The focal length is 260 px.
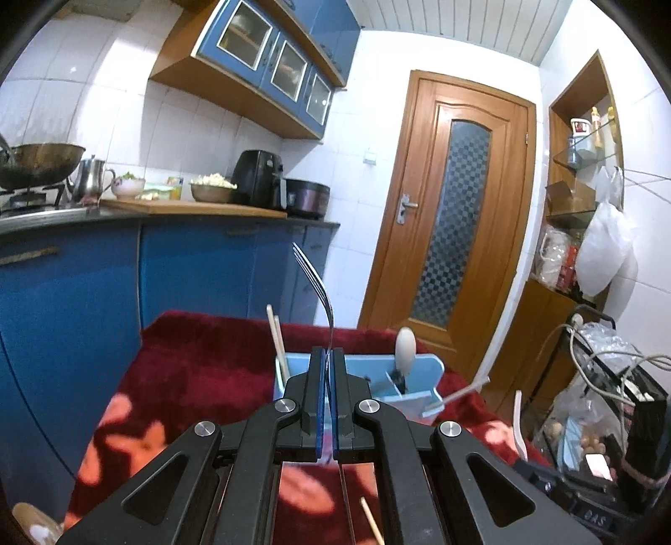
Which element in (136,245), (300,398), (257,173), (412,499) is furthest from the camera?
(257,173)

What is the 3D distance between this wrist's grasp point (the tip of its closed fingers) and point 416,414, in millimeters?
167

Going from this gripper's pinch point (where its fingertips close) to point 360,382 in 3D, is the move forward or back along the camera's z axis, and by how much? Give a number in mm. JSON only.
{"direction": "back", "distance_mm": 36}

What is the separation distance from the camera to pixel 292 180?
1336 millimetres

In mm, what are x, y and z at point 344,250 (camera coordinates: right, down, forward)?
(95, -228, 1602)

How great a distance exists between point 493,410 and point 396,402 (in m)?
1.270

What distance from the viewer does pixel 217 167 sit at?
3.821 feet

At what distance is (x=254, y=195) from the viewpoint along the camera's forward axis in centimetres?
108.7

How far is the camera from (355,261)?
159.3 cm

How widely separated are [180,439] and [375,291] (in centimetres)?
156.0

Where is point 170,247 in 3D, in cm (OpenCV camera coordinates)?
(-39.2, -9.8, 54.7)

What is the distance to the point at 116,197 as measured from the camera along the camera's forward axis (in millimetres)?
551

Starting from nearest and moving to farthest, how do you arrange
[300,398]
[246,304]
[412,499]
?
[412,499] → [300,398] → [246,304]

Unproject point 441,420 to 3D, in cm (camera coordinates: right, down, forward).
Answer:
(17.6, 20.9, 34.2)

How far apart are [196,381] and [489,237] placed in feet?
5.034

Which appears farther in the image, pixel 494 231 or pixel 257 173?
pixel 494 231

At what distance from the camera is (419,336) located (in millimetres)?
1544

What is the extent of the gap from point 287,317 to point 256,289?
1.271ft

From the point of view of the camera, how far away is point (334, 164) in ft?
4.941

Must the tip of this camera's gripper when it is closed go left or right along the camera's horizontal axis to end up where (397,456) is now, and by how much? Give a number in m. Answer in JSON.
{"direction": "right", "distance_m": 0.018}

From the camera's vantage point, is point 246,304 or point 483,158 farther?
point 483,158

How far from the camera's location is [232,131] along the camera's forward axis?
1147 mm

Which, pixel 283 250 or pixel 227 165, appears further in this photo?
pixel 227 165

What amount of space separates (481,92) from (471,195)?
0.739 m

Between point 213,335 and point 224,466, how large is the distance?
409mm

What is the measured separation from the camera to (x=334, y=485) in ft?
0.668

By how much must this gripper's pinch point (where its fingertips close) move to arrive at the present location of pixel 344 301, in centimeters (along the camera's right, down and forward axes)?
(9.3, 5.5, 153.8)
